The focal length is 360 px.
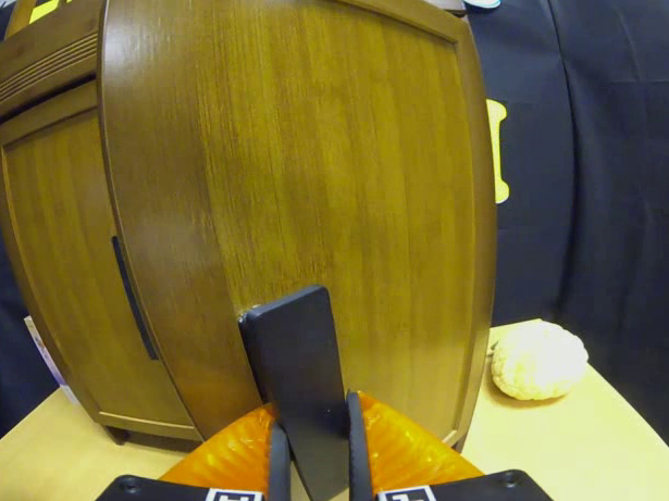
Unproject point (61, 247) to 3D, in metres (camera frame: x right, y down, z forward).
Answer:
(-0.279, -0.002, 0.277)

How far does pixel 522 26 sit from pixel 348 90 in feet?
3.400

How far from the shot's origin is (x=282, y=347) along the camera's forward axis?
0.120 metres

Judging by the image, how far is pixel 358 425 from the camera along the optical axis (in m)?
0.114

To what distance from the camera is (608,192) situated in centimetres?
74.2

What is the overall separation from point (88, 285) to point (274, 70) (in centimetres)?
31.4

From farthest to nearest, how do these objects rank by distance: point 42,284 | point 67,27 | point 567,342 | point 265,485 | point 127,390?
1. point 567,342
2. point 127,390
3. point 42,284
4. point 67,27
5. point 265,485

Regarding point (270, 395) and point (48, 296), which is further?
point (48, 296)

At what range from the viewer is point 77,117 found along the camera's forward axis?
23.4 centimetres

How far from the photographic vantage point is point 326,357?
0.134 metres

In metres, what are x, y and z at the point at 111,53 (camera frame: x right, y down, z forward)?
(-0.066, -0.067, 0.072)

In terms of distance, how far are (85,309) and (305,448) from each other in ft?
1.043

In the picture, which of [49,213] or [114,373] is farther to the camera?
[114,373]

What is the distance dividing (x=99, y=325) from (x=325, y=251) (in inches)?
12.34

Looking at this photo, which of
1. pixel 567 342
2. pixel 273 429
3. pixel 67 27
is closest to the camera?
pixel 273 429

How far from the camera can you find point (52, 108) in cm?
22.6

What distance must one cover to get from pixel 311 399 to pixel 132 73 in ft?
0.482

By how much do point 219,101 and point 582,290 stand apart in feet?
3.749

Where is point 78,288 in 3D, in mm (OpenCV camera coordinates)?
(-270, 48, 295)

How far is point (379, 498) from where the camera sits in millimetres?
65

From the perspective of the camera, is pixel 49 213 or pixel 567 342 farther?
pixel 567 342

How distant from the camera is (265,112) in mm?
124

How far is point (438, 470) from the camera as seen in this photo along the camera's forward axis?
80 mm
